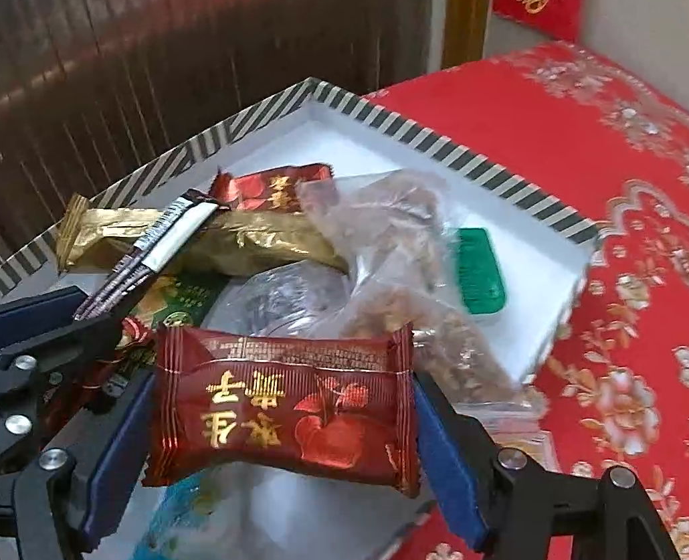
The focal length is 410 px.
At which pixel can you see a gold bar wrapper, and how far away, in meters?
[218, 235], 0.182 meters

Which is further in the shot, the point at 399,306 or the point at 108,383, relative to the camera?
the point at 108,383

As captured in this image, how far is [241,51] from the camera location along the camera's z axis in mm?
440

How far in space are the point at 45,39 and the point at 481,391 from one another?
0.456 meters

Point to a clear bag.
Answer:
(407, 243)

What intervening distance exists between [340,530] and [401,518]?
0.024 metres

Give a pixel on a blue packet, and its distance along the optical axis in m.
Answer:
(191, 550), 0.114 m

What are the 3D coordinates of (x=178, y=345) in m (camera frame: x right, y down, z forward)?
(-0.047, 0.019, 0.111)

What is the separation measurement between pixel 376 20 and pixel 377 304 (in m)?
0.569

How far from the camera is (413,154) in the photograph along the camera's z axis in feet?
0.819

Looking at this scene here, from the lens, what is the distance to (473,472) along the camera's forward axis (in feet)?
0.247

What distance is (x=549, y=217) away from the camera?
207mm

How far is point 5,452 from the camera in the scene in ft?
0.235

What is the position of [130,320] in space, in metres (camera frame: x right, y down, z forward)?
(-0.099, 0.020, 0.173)

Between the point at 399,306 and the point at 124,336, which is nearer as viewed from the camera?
the point at 399,306

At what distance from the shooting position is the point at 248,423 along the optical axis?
0.096 m

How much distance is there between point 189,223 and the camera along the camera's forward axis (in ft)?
0.554

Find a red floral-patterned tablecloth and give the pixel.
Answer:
(687, 283)

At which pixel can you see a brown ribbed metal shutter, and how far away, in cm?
(126, 36), 33.3 cm

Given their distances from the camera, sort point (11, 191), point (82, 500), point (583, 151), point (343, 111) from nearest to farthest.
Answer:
1. point (82, 500)
2. point (343, 111)
3. point (583, 151)
4. point (11, 191)

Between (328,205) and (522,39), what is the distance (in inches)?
24.78

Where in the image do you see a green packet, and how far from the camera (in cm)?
(479, 275), 19.2 cm

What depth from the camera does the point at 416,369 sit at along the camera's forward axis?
0.113 metres
